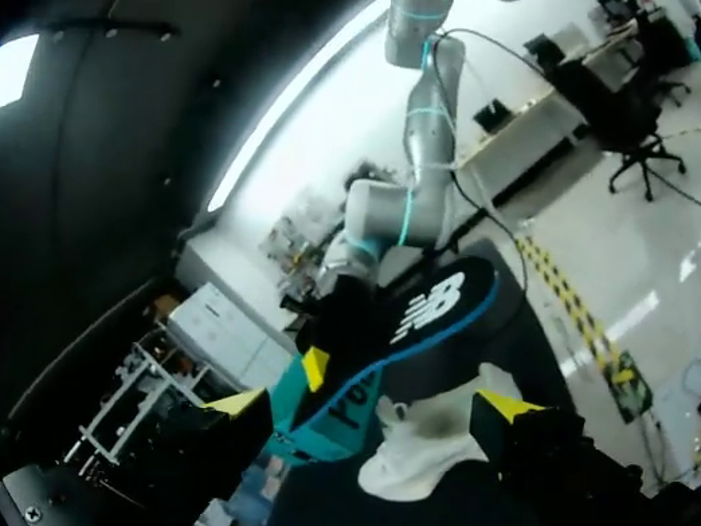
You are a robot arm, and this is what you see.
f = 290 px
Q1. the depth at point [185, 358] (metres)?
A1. 2.77 m

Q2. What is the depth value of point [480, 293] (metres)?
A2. 0.14 m

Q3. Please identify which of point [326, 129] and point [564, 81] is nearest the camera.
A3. point [564, 81]

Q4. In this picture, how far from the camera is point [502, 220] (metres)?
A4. 2.57 m

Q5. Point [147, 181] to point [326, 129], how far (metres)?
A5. 2.32 m

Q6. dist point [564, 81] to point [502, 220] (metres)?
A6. 1.73 m

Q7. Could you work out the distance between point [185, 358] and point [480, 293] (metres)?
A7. 3.47 m

